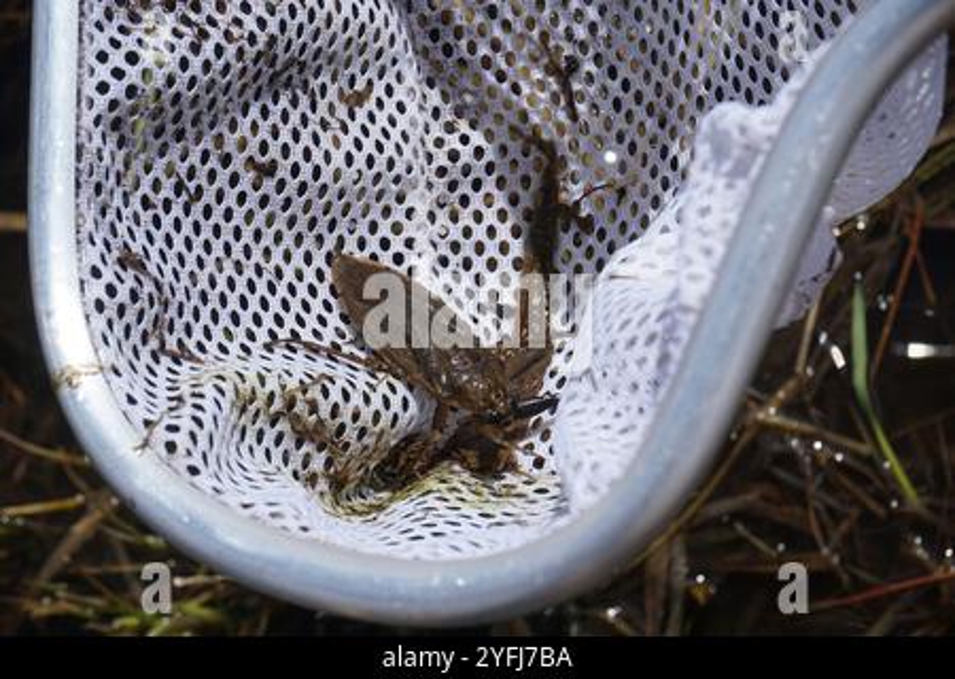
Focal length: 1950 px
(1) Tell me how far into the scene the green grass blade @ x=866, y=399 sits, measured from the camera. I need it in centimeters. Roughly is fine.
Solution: 59 cm from the camera.
